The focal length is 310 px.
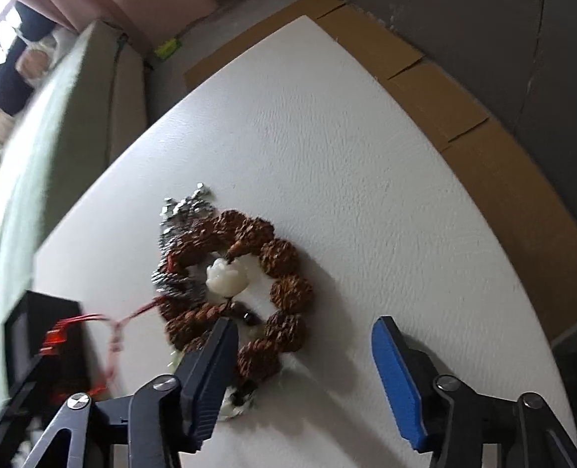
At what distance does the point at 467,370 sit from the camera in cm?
9.8

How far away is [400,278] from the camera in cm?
12.3

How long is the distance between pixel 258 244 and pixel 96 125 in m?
0.74

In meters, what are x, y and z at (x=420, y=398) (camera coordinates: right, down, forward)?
(0.033, 0.041, 0.064)

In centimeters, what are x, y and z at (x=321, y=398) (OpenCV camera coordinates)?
(1.4, 7.3, 12.2)

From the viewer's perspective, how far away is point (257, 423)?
131 mm

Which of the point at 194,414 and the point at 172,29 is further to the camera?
the point at 172,29

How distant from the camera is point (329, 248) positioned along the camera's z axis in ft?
0.47

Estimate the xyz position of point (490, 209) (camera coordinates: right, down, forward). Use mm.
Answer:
(376, -50, 484)

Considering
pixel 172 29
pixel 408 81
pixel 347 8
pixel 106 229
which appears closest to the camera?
pixel 106 229

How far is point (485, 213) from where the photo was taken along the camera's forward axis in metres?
0.49

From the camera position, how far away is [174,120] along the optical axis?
23.6 centimetres

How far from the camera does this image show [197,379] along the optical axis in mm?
79

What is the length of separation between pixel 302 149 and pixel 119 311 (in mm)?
173

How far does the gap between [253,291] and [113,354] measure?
0.14 meters

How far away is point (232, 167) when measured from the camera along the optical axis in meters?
0.19

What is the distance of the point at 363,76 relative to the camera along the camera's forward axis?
0.16 meters

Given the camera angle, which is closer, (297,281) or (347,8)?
(297,281)

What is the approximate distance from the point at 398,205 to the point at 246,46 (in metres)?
1.11

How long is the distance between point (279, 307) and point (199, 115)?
16.7 centimetres

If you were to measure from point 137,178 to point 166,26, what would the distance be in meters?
1.41

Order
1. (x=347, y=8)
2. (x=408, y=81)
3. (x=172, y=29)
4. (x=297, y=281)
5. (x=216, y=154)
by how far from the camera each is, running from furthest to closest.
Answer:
1. (x=172, y=29)
2. (x=347, y=8)
3. (x=408, y=81)
4. (x=216, y=154)
5. (x=297, y=281)

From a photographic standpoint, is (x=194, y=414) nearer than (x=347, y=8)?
Yes
